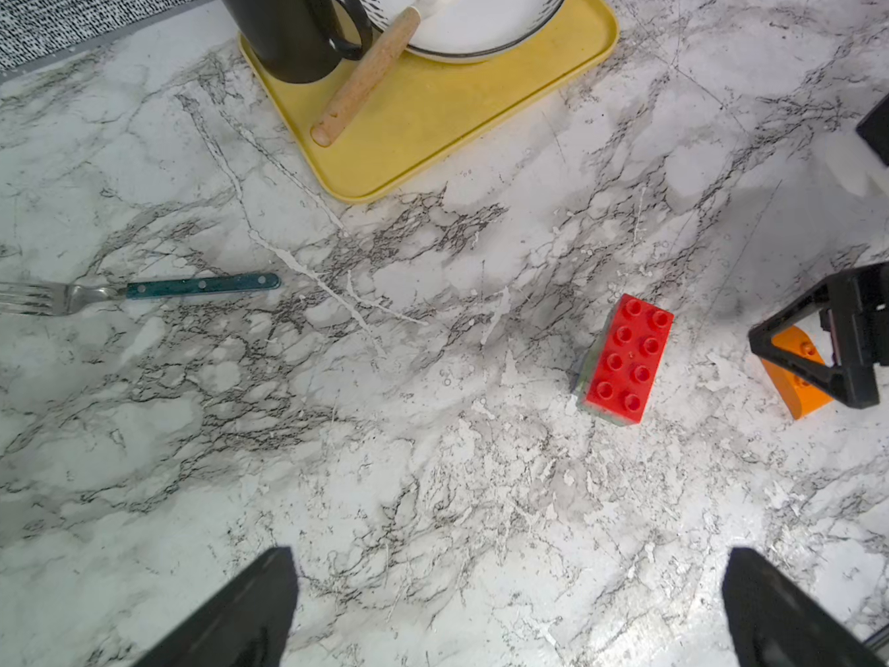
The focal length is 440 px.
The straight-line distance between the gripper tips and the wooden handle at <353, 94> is 0.272 m.
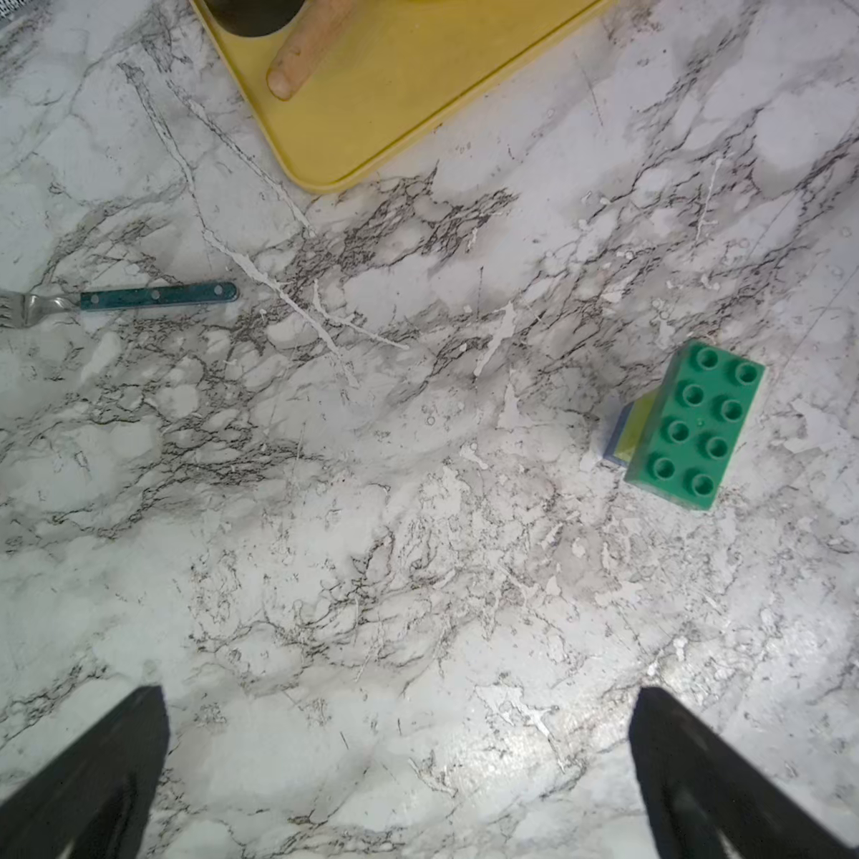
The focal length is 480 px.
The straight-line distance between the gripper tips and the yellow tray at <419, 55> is 0.362 m.
